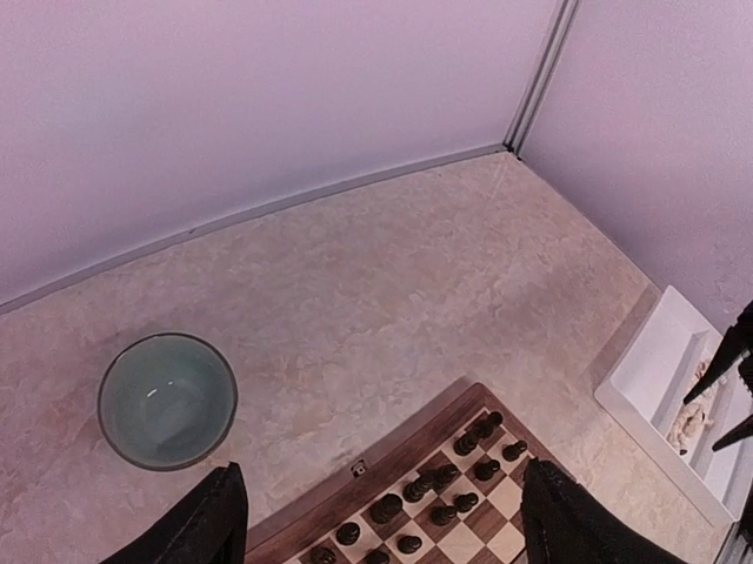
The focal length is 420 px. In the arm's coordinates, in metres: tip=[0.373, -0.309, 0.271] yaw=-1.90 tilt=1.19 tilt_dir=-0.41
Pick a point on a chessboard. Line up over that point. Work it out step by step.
Chessboard: pixel (459, 517)
Where the gripper would land: (327, 553)
Offset right in the image ~ 0.108 m
Offset up in the image ~ 0.030 m
Image right, in the arm's axes = (cos(yaw), sin(yaw)) = (cos(-1.90), sin(-1.90)) = (-0.323, -0.946)
Image up, in the arm's axes = (-sin(yaw), cos(yaw)) = (0.946, -0.323)
Move = offset right * image right + offset up * image up = 0.108 * (-0.323, -0.946) + 0.030 * (0.946, -0.323) = (-0.007, -0.112) m
Goal = tip + move = (0.373, -0.309) + (-0.007, -0.112) = (0.366, -0.421) m
Distance to move = sqrt((-0.007)**2 + (-0.112)**2) = 0.112 m
Lined up before moving (within 0.02 m)? 0.112 >= 0.02, so no
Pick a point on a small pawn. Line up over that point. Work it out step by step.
Small pawn: pixel (485, 470)
Where the gripper would land: (327, 553)
Offset right in the image ~ 0.129 m
Offset up in the image ~ 0.066 m
Image right, in the arm's axes = (cos(yaw), sin(yaw)) = (cos(-1.90), sin(-1.90)) = (-0.323, -0.946)
Image up, in the arm's axes = (-sin(yaw), cos(yaw)) = (0.946, -0.323)
Move = offset right * image right + offset up * image up = 0.129 * (-0.323, -0.946) + 0.066 * (0.946, -0.323) = (0.021, -0.143) m
Goal = tip + move = (0.373, -0.309) + (0.021, -0.143) = (0.394, -0.452) m
Distance to move = sqrt(0.021**2 + (-0.143)**2) = 0.145 m
Lined up before moving (within 0.02 m)? 0.145 >= 0.02, so no
